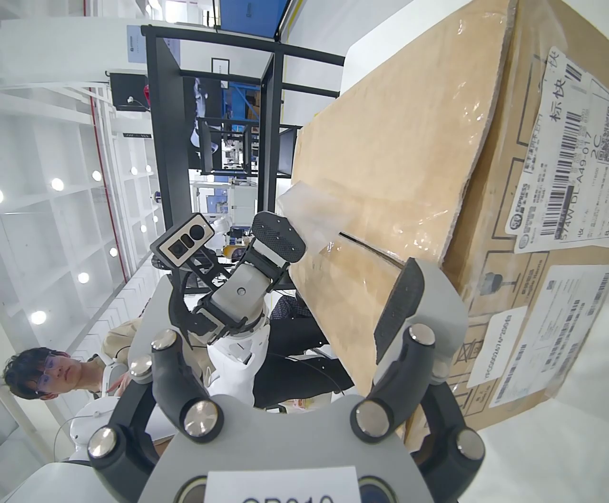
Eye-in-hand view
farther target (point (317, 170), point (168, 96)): Point (168, 96)
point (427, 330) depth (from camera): 0.071 m
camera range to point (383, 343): 0.082 m
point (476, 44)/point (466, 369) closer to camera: Point (476, 44)
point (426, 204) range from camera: 0.104 m
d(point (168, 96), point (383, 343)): 0.897 m
